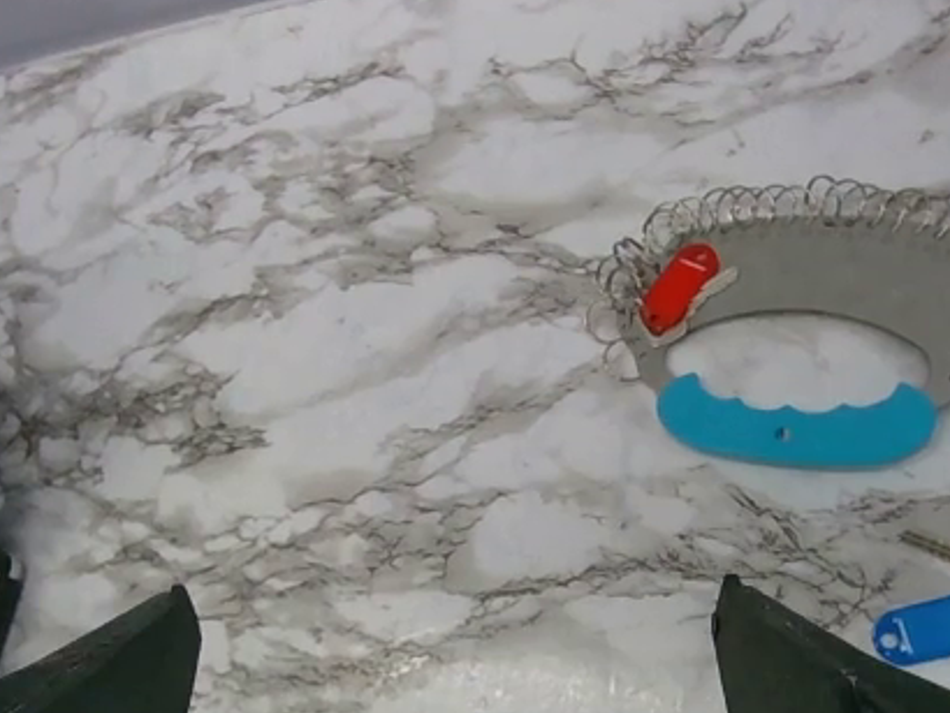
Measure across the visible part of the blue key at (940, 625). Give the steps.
Physical span: about 2.1 cm
Edge pixels: (935, 600), (947, 655)
Span in pixels = sqrt((947 - 935)^2 + (655 - 600)^2) = 56 px
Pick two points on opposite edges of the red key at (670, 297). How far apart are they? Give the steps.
Physical span: about 4.8 cm
Edge pixels: (649, 328), (706, 246)
Span in pixels = sqrt((706 - 649)^2 + (328 - 246)^2) = 100 px
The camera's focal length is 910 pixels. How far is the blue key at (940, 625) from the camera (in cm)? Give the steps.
Depth = focal length * physical span / span in pixels = 910 * 2.1 / 56 = 34.1 cm
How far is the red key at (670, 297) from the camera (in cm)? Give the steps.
Depth = focal length * physical span / span in pixels = 910 * 4.8 / 100 = 43.7 cm
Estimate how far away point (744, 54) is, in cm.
47.1
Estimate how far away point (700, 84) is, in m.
0.475
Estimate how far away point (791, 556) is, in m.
0.381
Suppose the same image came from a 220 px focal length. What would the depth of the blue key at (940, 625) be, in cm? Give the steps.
Depth = focal length * physical span / span in pixels = 220 * 2.1 / 56 = 8.2 cm
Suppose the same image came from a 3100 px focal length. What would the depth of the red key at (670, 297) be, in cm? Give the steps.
Depth = focal length * physical span / span in pixels = 3100 * 4.8 / 100 = 148.8 cm
